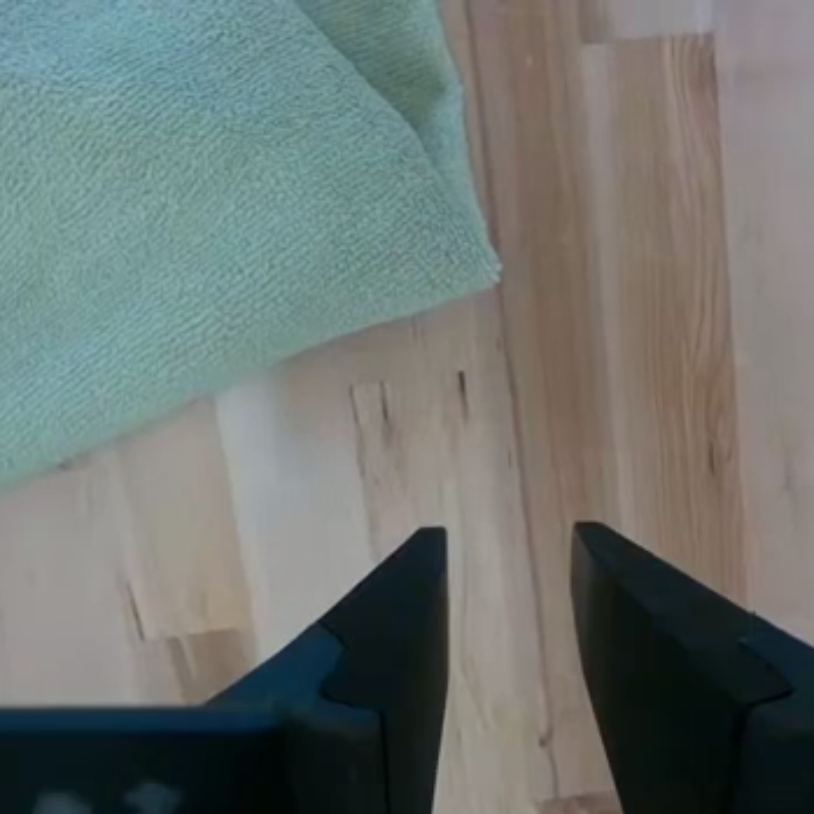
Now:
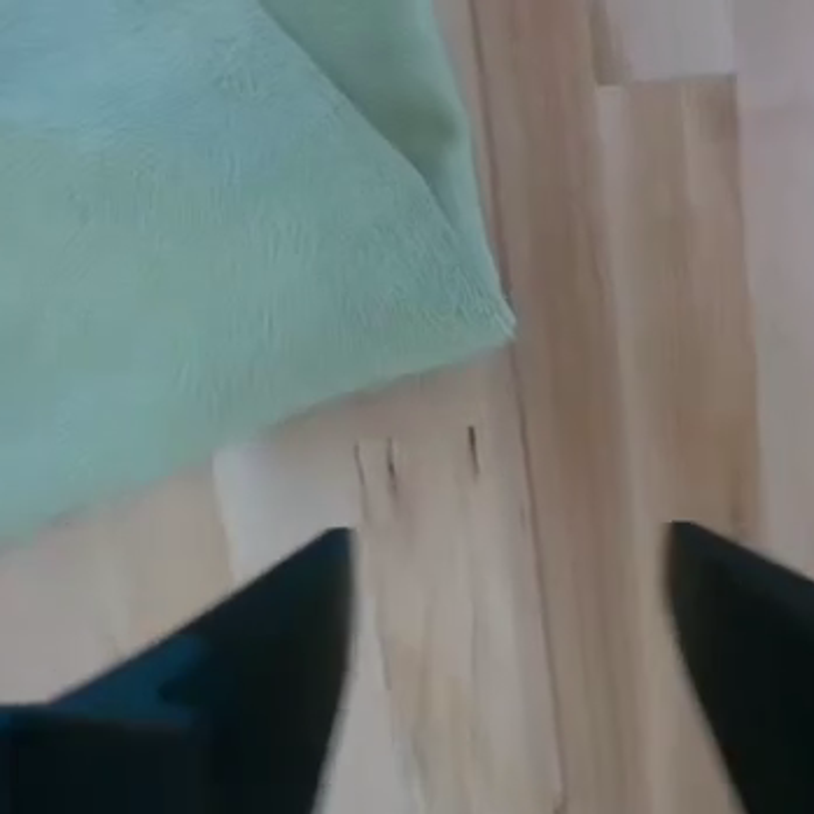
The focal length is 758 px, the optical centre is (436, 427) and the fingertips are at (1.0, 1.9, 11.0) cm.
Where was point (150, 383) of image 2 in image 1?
[154, 329]
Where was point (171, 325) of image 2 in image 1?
[174, 273]
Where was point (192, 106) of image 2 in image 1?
[193, 60]
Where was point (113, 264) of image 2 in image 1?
[119, 214]
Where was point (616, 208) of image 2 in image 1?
[600, 162]
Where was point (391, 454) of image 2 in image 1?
[384, 398]
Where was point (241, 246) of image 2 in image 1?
[240, 195]
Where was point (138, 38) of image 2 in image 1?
out of view
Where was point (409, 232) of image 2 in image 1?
[401, 183]
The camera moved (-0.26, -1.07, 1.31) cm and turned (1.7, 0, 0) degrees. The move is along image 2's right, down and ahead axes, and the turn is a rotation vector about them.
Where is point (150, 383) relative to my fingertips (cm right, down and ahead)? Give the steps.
In image 1: (154, 329)
Lens distortion: small
Without the rotation = (154, 329) rotated by (-1.7, 0, 0) degrees = (155, 352)
Disparity in y = 352 − 383 = -31 px
Pixels from centre = 352 − 427 = -75 px
Depth = (focal length × move down − pixels from centre × move ahead) ÷ disparity = (758 × (-1.07) − (-75) × 1.31) ÷ (-31) = (-811.06 − (-98.25)) ÷ (-31) = -712.81 ÷ (-31) = 23.0 cm
Right of the camera = (x − centre x) × depth ÷ focal length = (150 − 436) × 23.0 ÷ 758 = -8.7 cm
Down from the camera = (y − centre y) × depth ÷ focal length = (383 − 427) × 23.0 ÷ 758 = -1.3 cm
Offset = (right, down, depth) − fingertips = (-8.7, -1.3, 23.0) − (1.0, 1.9, 11.0) = (-9.7, -3.2, 12.0) cm
Would closing now pinch that exact spot? no
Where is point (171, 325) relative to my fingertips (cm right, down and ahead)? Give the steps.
In image 1: (174, 273)
Lens distortion: small
Without the rotation = (174, 273) rotated by (-1.7, 0, 0) degrees = (175, 296)
Disparity in y = 296 − 325 = -29 px
Pixels from centre = 296 − 427 = -131 px
Depth = (focal length × move down − pixels from centre × move ahead) ÷ disparity = (758 × (-1.07) − (-131) × 1.31) ÷ (-29) = (-811.06 − (-171.61)) ÷ (-29) = -639.45 ÷ (-29) = 22.1 cm
Right of the camera = (x − centre x) × depth ÷ focal length = (171 − 436) × 22.1 ÷ 758 = -7.7 cm
Down from the camera = (y − centre y) × depth ÷ focal length = (325 − 427) × 22.1 ÷ 758 = -3.0 cm
Offset = (right, down, depth) − fingertips = (-7.7, -3.0, 22.1) − (1.0, 1.9, 11.0) = (-8.7, -4.9, 11.1) cm
Would closing now pinch that exact spot? no
